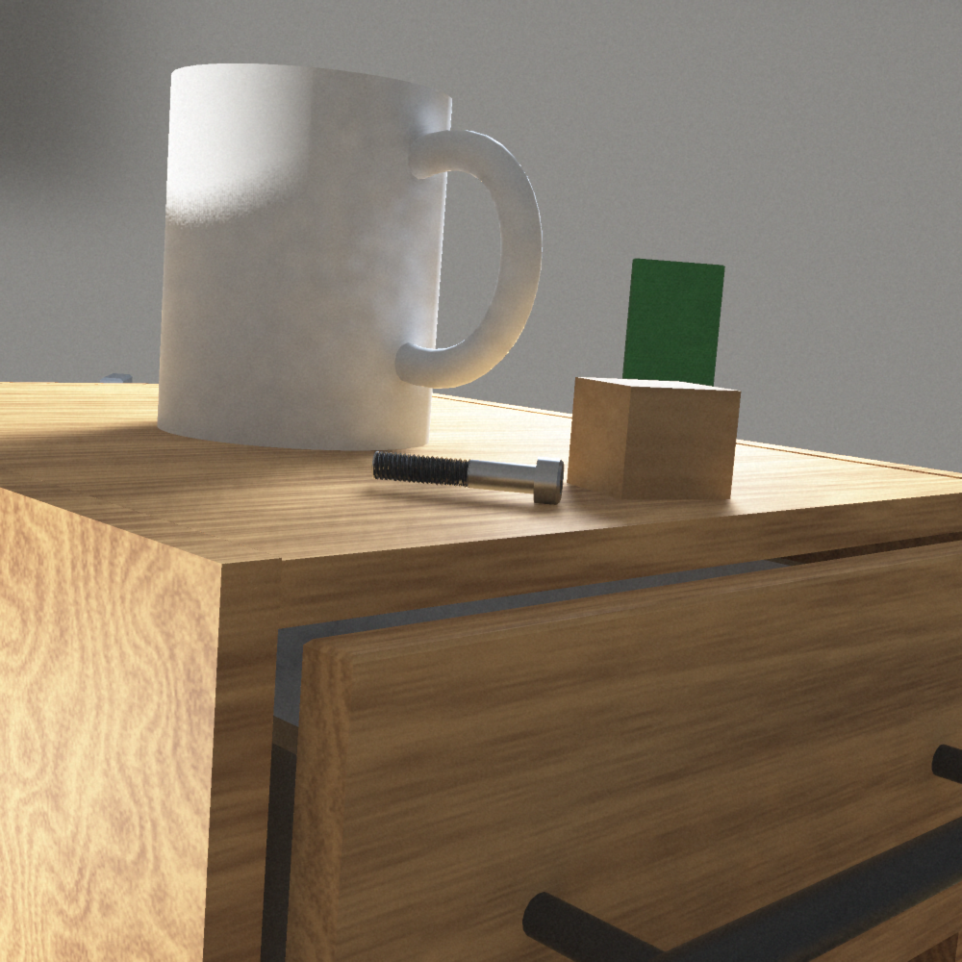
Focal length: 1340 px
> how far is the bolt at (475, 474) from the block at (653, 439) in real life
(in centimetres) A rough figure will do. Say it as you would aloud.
Four centimetres.
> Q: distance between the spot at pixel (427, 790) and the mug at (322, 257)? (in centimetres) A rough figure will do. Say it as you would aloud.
Sixteen centimetres.
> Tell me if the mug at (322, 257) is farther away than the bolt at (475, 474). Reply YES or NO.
YES.
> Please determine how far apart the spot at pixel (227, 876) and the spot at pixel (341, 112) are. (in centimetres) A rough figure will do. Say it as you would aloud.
Nineteen centimetres.
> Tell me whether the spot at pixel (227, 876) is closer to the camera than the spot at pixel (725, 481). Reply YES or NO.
YES.
